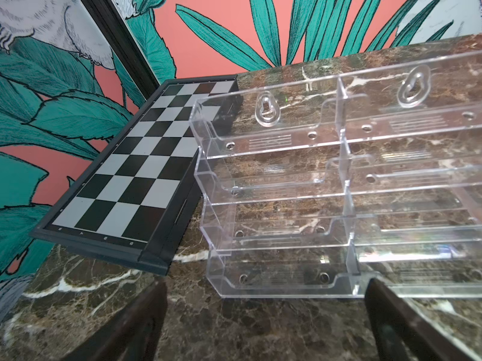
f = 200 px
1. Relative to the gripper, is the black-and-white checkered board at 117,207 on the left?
yes
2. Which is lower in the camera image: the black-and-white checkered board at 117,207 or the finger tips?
the finger tips
